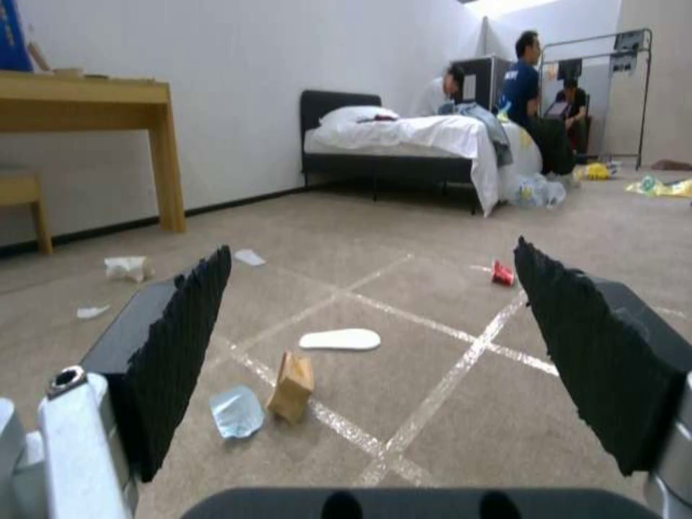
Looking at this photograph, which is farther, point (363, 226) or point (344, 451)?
point (363, 226)

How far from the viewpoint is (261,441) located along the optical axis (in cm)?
80.0

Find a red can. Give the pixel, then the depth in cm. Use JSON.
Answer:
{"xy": [503, 272], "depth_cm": 152.0}

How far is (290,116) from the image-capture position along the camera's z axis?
3.62 meters

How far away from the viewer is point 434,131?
278.2cm

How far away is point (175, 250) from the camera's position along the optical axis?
6.993ft

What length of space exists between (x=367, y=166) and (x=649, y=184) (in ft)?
8.47

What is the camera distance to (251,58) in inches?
127.20

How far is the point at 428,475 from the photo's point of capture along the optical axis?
2.313 feet

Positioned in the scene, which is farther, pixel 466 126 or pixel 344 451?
pixel 466 126

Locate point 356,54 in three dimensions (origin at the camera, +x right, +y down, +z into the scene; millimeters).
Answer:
(126, -1864, 4270)

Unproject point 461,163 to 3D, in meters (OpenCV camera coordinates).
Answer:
(0.877, -0.542, 2.661)

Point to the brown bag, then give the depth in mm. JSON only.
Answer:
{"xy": [292, 386], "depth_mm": 832}

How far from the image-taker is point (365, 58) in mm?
4392

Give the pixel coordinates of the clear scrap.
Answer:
[236,411]

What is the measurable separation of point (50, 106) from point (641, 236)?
358.3cm

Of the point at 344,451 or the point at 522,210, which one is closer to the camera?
the point at 344,451

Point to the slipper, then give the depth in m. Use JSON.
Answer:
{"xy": [339, 339], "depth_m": 1.173}

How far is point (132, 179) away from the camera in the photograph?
2.64 metres

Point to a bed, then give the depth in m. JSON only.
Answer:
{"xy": [404, 140], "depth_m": 2.957}

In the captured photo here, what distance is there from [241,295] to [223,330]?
27.2cm

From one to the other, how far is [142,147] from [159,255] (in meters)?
0.99
